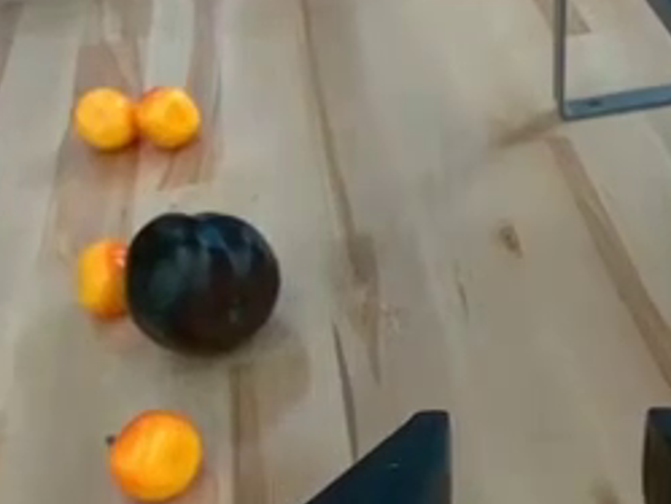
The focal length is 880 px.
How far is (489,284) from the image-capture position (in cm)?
37.8

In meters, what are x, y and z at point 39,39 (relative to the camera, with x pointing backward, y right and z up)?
(-0.621, -0.190, 0.138)

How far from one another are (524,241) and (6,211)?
0.265 m

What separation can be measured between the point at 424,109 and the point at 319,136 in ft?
0.197

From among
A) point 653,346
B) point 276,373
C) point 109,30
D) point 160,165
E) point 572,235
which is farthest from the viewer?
point 109,30

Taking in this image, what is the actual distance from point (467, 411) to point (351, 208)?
139mm

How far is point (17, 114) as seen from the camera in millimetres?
549

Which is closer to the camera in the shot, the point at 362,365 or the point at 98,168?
the point at 362,365

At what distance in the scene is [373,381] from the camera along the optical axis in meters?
0.349

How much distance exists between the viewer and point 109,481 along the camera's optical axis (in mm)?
337

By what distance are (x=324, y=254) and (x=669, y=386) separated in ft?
0.554

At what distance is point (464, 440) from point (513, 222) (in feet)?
0.412

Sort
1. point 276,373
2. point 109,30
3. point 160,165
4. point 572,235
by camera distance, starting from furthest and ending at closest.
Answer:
point 109,30, point 160,165, point 572,235, point 276,373

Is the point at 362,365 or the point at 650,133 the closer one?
the point at 362,365

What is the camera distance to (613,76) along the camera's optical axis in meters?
0.483

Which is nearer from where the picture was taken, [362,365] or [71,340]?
[362,365]

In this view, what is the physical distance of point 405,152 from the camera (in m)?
0.461

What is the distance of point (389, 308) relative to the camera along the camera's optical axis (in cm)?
37.8

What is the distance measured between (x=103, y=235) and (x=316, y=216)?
104 mm

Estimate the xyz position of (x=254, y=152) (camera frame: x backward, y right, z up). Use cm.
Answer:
(-48.3, -4.0, 5.2)

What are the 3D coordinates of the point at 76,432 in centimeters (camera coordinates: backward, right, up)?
(-35.7, -9.9, -7.1)

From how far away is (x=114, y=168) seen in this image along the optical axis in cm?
49.3

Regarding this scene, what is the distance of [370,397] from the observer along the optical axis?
1.126 feet
